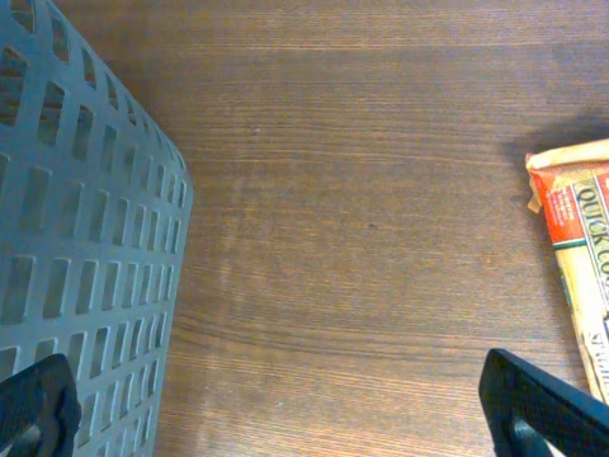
Prompt: Which is further off, the surface at (42, 315) or the surface at (284, 334)?
1: the surface at (42, 315)
2: the surface at (284, 334)
Response: 2

Prompt: The surface at (552, 147) or the surface at (575, 434): which one is nearer the camera?
1: the surface at (575, 434)
2: the surface at (552, 147)
Response: 1

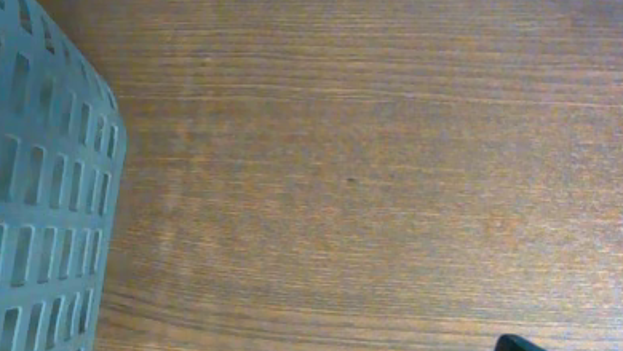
Prompt: Which is further off, the surface at (15, 235) or the surface at (409, 334)?
1: the surface at (409, 334)
2: the surface at (15, 235)
Response: 1

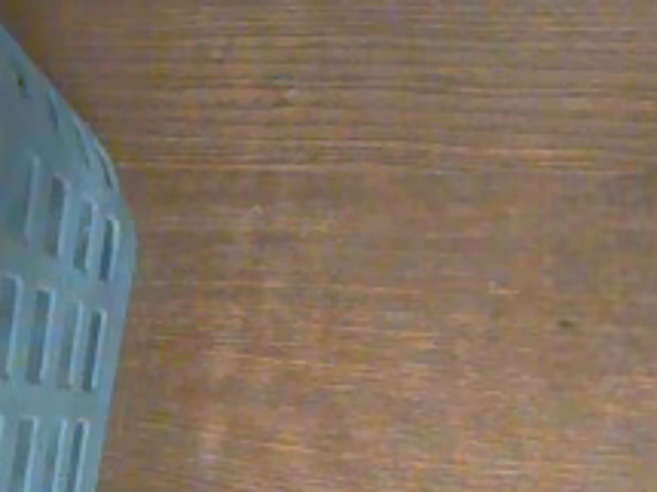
Prompt: Which is further off, the surface at (62, 490) or the surface at (316, 148)?
1: the surface at (316, 148)
2: the surface at (62, 490)
Response: 1

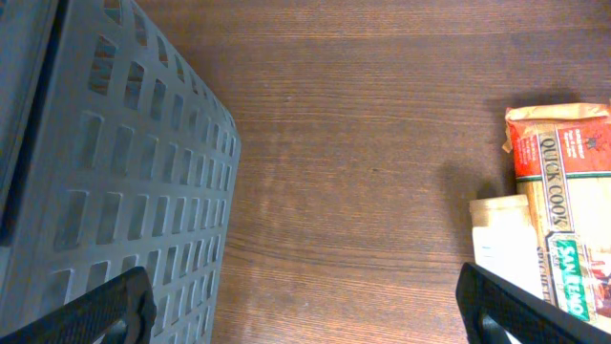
Prompt: Which is further off, the surface at (501, 139) or the surface at (309, 32)?
1: the surface at (309, 32)
2: the surface at (501, 139)
Response: 1

